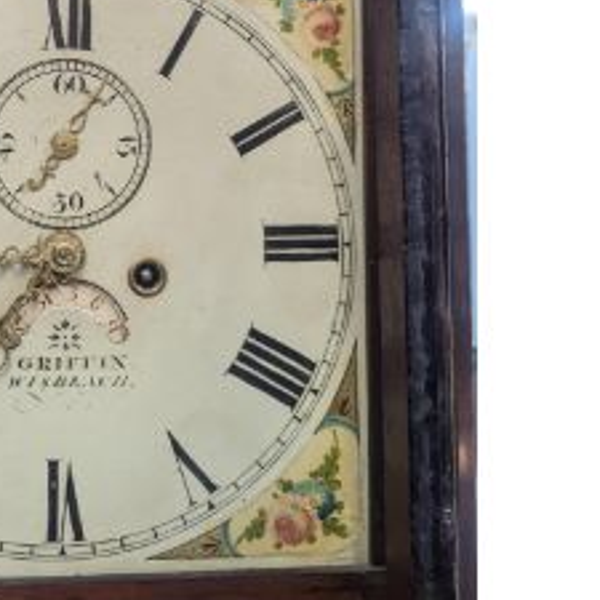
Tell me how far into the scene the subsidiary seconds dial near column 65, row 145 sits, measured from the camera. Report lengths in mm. About 1070 mm.
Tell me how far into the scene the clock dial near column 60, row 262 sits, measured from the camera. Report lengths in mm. About 1062 mm.
